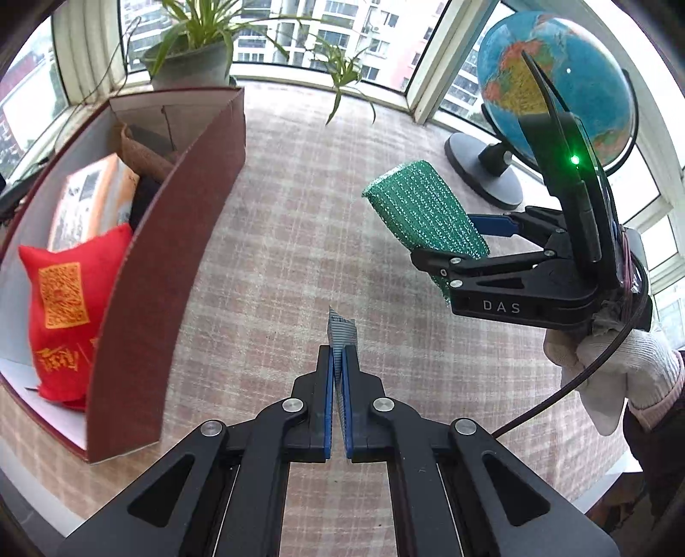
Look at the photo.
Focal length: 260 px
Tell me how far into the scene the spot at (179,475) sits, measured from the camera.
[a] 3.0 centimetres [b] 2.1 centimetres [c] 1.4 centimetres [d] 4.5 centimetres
d
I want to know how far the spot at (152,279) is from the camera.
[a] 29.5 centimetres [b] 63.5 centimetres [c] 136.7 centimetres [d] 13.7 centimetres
d
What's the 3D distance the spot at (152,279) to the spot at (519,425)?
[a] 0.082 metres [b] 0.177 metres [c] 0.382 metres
c
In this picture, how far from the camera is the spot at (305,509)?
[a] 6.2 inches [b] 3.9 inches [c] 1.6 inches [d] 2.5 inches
a
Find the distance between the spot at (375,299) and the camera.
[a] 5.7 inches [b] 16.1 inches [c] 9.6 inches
c
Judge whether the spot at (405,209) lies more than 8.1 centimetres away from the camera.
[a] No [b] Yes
b
